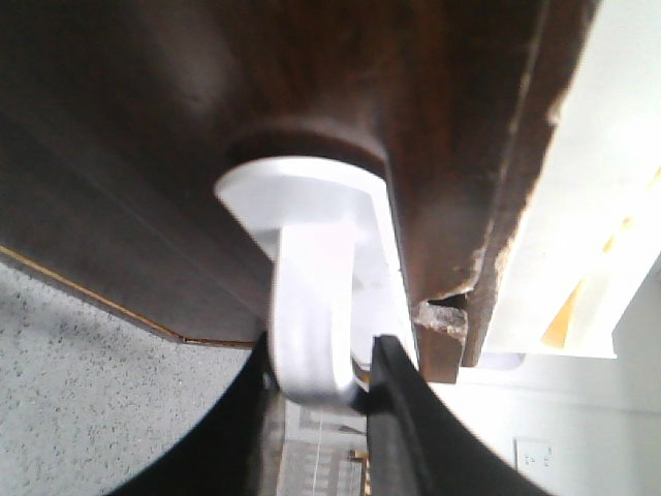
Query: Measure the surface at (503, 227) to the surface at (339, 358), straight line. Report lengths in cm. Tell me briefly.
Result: distance from the surface at (503, 227) to the surface at (339, 358) is roughly 4.8 cm
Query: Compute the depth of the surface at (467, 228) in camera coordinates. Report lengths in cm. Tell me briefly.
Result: Along the camera's viewing axis, the surface at (467, 228) is 11.2 cm out.
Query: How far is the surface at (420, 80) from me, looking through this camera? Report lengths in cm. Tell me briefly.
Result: The camera sees the surface at (420, 80) at a depth of 7.1 cm.
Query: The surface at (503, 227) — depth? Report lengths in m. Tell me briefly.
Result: Seen from the camera, the surface at (503, 227) lies at a depth of 0.114 m.
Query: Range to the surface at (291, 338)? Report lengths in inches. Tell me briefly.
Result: The surface at (291, 338) appears at a camera distance of 3.5 in.
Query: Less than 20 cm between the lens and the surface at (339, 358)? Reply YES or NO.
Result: YES.
